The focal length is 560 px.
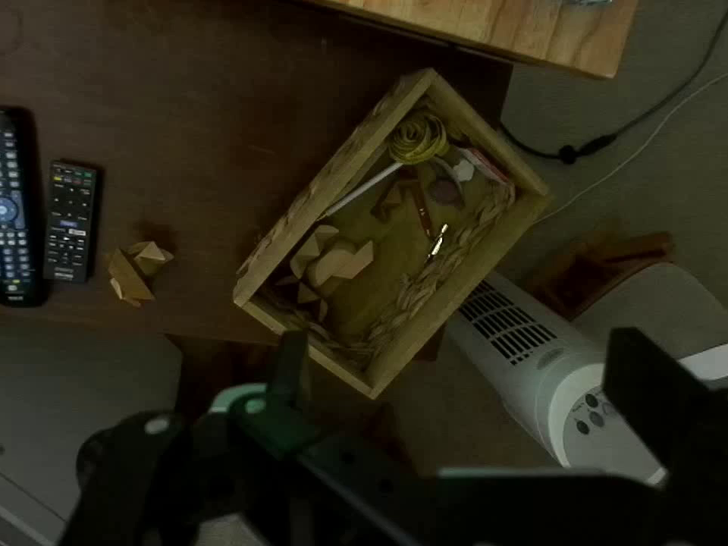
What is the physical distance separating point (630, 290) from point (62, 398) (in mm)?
968

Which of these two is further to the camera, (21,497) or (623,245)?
(623,245)

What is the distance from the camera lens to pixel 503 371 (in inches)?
29.72

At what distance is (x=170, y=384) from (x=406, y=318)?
572 millimetres

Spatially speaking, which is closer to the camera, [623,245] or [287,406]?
[287,406]

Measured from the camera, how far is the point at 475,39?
416 millimetres

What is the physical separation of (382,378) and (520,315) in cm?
28.5

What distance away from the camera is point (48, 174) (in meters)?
0.58

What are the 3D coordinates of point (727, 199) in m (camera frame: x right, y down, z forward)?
(0.920, -0.187, 1.428)

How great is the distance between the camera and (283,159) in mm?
621

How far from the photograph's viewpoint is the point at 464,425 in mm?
1480

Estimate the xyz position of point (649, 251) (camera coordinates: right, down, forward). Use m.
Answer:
(0.584, -0.044, 1.150)

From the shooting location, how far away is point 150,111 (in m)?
0.58

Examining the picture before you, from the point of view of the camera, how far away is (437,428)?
1.47 meters

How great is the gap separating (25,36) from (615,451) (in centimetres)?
76.1

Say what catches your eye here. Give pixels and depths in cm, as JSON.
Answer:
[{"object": "dark table", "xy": [192, 99], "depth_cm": 58.4}, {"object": "shorter remote", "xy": [70, 224], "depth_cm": 59.3}, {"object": "long remote", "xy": [1, 204], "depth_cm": 56.6}]

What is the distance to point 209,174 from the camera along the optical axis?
0.61m

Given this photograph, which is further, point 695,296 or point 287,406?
point 695,296
